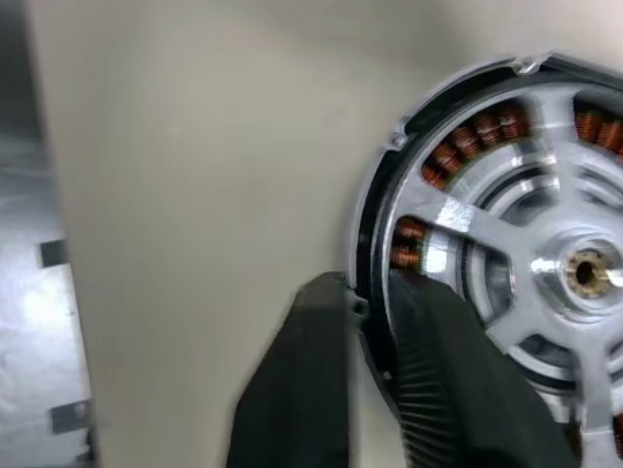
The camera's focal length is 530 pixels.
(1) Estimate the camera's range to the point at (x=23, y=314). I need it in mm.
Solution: The camera sees the point at (x=23, y=314) at a depth of 755 mm.
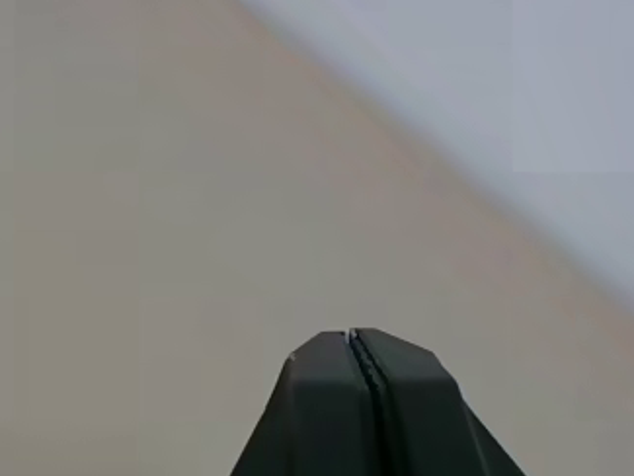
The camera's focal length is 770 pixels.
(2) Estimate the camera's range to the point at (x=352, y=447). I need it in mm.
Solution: The camera sees the point at (x=352, y=447) at a depth of 69 mm.
